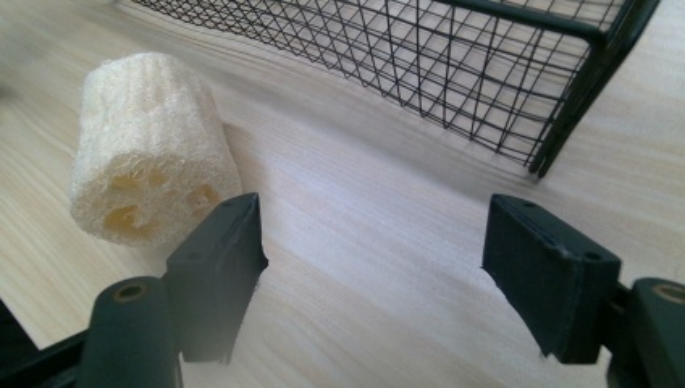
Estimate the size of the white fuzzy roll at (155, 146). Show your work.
True span ~ 9.1 cm
Edge pixels: (155, 54), (155, 243)
Apparent span = 243 - 54 = 189 px
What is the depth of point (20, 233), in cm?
21.3
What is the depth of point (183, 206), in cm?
15.7
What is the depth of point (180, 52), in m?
0.251
